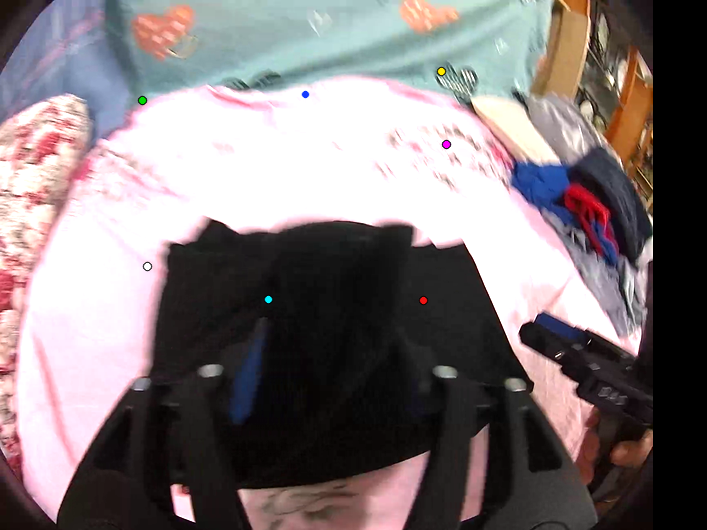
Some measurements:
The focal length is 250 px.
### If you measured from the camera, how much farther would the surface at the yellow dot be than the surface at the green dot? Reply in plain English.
Estimated 102 millimetres.

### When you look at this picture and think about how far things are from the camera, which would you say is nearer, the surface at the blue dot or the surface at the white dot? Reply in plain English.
The surface at the white dot, by the look of it.

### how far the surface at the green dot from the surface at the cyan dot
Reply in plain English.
Around 622 millimetres.

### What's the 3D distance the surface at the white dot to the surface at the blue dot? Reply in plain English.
About 411 millimetres apart.

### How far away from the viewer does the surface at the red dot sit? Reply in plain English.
That's 215 millimetres.

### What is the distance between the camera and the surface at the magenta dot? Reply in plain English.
It's roughly 400 millimetres from the lens.

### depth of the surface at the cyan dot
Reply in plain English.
Depth: 186 millimetres.

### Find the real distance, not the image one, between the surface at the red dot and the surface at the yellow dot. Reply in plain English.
Roughly 671 millimetres.

